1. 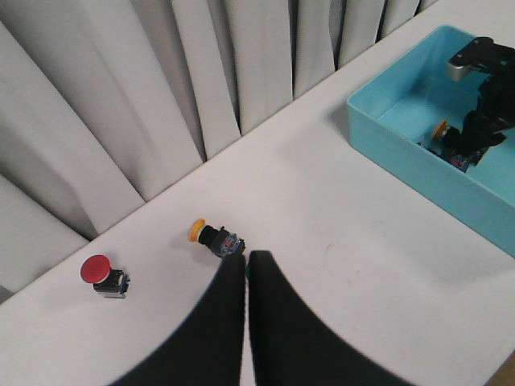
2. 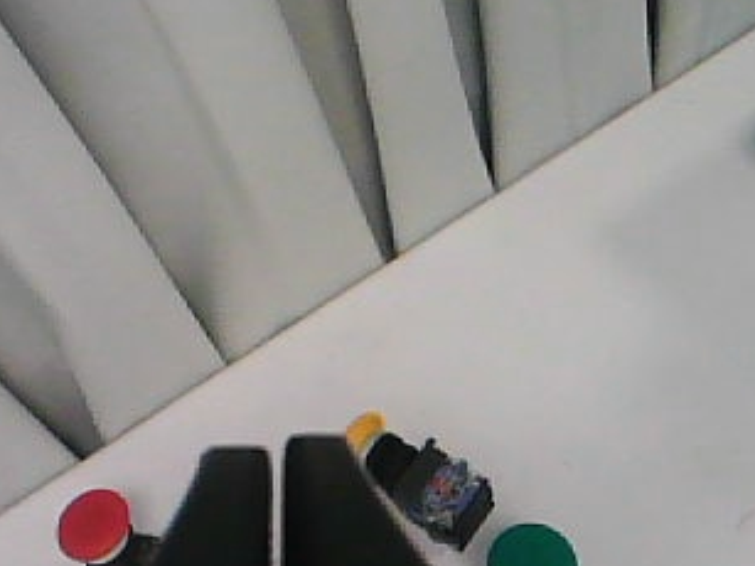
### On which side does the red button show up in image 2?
left

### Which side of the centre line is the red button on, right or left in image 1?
left

